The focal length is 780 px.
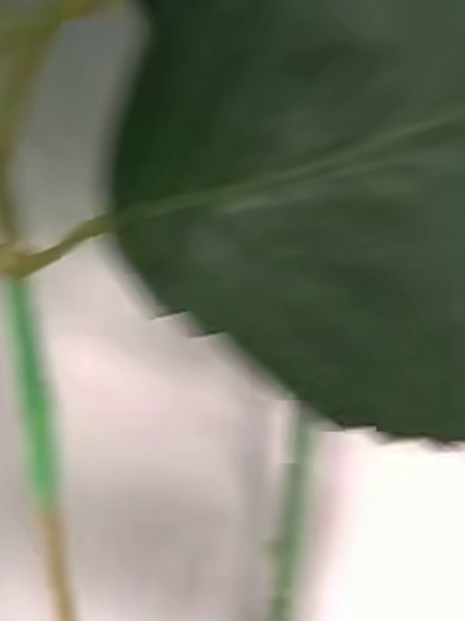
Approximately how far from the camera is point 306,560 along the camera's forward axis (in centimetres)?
17.3

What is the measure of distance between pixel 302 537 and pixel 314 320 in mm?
93

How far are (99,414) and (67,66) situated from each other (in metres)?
0.07

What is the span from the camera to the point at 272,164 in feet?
0.28

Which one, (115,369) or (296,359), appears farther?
(115,369)

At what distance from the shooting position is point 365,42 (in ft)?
0.27

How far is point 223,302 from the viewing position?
0.09 m

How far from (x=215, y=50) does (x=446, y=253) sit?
3.6cm

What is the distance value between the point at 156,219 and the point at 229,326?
0.60 inches

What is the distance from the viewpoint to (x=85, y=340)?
0.17 metres

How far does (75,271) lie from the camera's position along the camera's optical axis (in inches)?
6.43

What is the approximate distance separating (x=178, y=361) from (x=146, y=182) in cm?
7.8

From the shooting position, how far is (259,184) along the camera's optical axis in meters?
0.09

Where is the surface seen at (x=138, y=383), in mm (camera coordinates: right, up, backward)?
(-20, -15, -168)

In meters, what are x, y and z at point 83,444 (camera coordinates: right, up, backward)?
(-0.033, -0.030, -0.176)

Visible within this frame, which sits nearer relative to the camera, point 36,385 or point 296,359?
point 296,359

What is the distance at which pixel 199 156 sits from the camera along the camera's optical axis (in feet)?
0.29

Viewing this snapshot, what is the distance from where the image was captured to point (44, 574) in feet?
0.62

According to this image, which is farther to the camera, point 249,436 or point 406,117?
point 249,436

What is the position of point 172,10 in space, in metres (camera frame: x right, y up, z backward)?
(-0.007, 0.034, -0.086)
